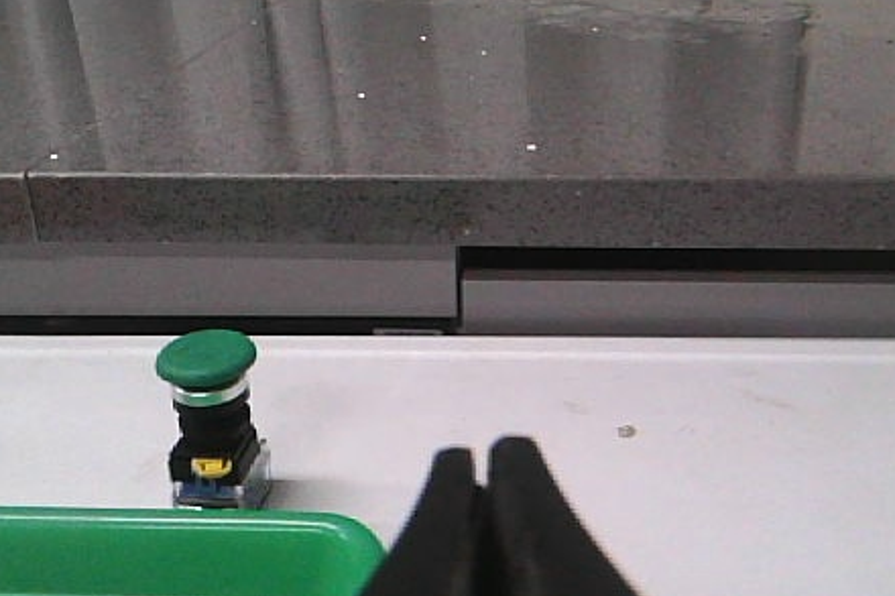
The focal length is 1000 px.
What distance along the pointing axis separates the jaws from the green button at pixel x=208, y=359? Approx. 250 millimeters.
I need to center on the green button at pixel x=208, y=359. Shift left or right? Left.
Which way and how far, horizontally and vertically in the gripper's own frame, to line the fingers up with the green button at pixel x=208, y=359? 109 millimeters left / 107 millimeters down.
